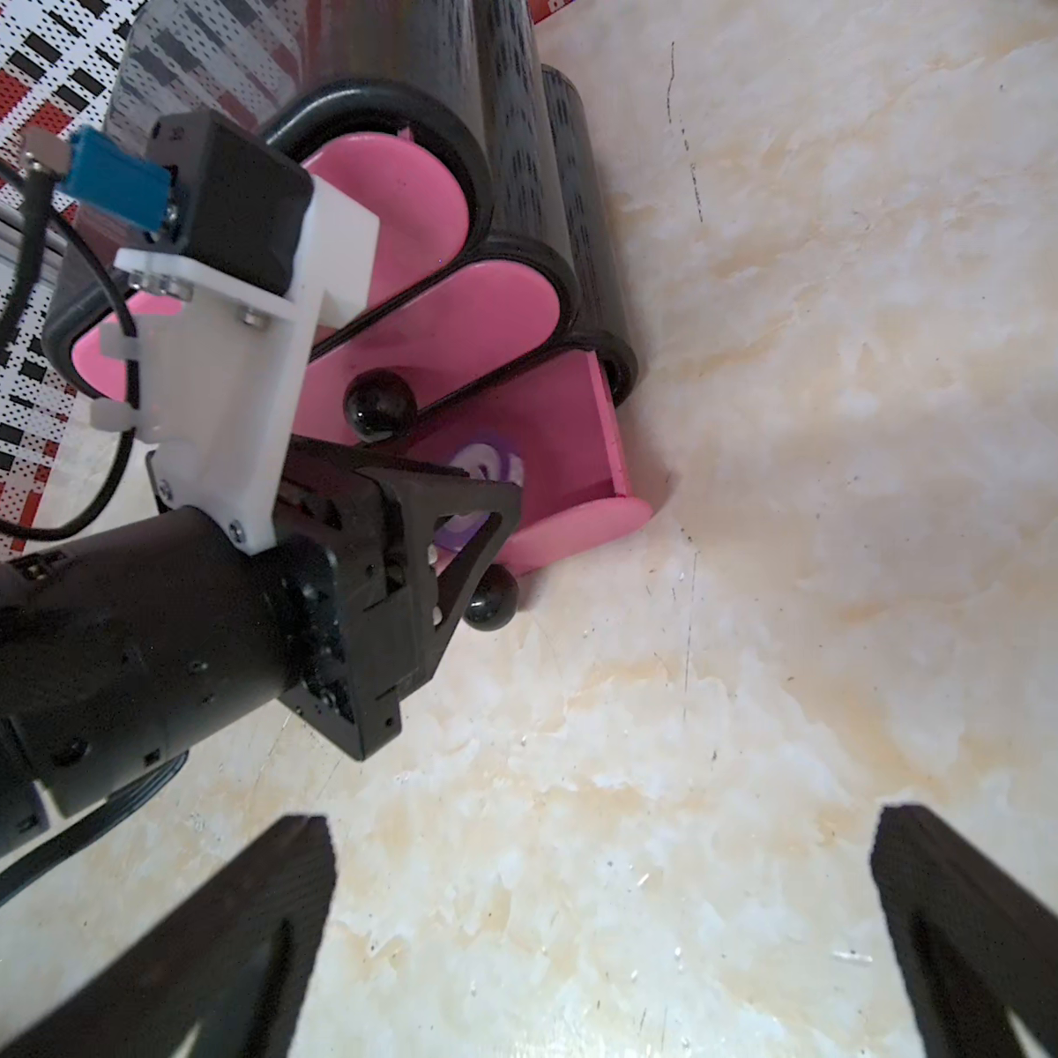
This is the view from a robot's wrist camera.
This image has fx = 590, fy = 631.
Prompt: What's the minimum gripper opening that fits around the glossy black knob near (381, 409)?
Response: around 1.2 inches

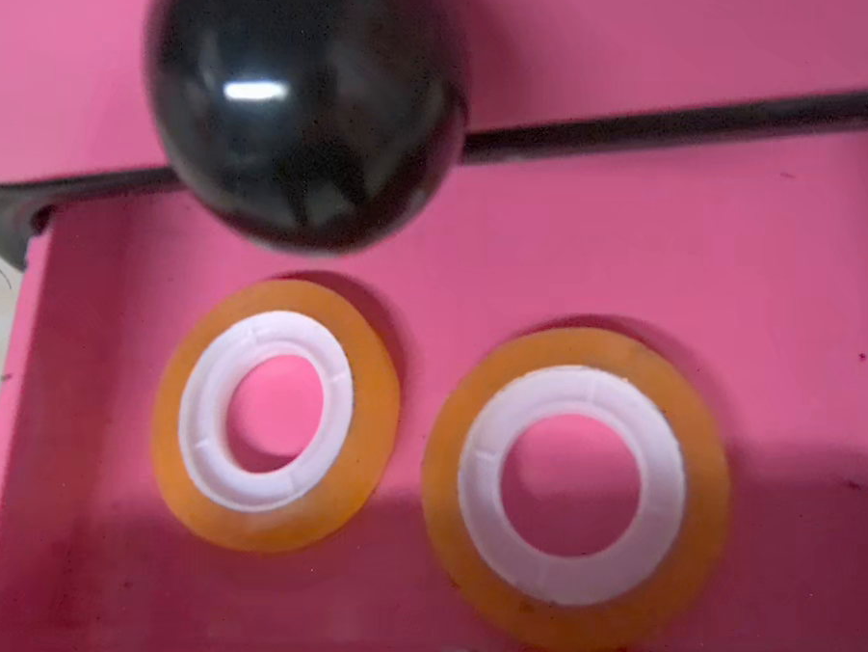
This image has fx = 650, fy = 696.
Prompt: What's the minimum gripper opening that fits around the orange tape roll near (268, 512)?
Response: around 2.0 inches

